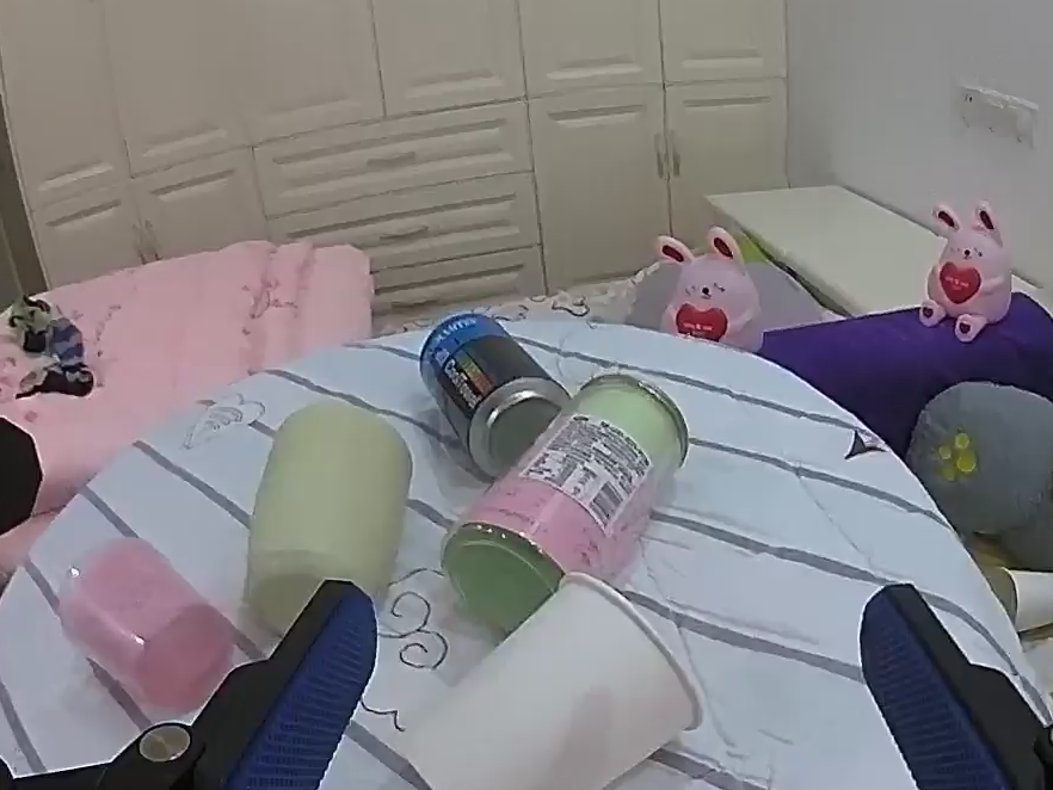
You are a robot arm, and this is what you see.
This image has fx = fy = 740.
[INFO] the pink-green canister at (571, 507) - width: 6.3 cm.
